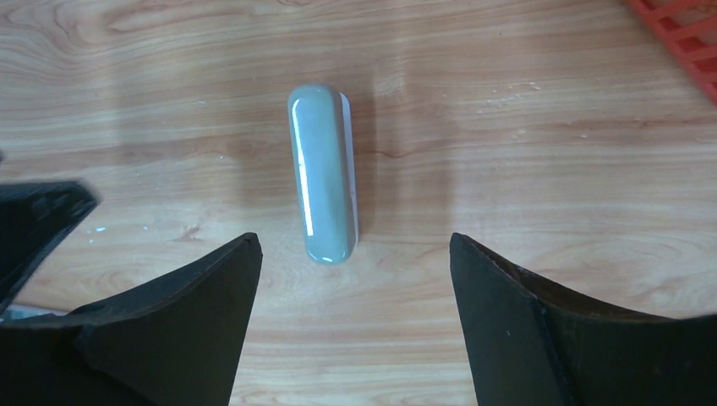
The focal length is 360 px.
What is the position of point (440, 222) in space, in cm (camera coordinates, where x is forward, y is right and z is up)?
(23.9, 5.6, -1.4)

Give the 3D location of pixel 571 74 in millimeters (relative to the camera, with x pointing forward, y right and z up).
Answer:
(218, 131, 77)

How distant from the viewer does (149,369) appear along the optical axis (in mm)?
72

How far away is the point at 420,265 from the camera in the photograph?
0.244 metres

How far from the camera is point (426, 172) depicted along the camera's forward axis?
237 mm

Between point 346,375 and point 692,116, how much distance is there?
27.3cm

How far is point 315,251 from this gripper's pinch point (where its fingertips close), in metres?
0.067

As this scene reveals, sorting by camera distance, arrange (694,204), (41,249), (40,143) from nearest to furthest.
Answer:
(41,249), (694,204), (40,143)

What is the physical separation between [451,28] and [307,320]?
0.715ft

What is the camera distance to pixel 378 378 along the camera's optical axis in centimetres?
25.7

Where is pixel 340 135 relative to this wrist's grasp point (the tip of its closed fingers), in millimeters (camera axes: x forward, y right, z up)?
(48, -2, 53)

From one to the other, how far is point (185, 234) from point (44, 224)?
13.7 centimetres

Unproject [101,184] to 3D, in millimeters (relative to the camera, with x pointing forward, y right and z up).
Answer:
(272, -191, 12)

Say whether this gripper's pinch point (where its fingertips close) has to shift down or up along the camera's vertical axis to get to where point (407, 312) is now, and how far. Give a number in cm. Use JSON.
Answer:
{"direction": "down", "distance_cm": 5.8}

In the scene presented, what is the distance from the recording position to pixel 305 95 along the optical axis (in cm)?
19.1

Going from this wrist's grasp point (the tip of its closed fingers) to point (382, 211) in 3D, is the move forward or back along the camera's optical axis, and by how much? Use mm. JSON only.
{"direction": "forward", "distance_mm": 94}

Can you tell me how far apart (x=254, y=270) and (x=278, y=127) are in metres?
0.131

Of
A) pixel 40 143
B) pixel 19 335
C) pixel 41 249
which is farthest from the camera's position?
pixel 40 143

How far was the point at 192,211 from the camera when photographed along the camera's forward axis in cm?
26.3

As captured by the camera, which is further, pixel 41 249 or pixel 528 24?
pixel 528 24

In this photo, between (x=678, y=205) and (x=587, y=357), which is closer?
(x=587, y=357)

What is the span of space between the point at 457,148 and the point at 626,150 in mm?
100

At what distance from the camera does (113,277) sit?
0.915ft

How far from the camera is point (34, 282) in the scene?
29.0 centimetres

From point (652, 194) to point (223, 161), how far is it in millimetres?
277

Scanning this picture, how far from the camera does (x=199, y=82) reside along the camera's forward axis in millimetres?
252

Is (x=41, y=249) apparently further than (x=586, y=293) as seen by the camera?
No
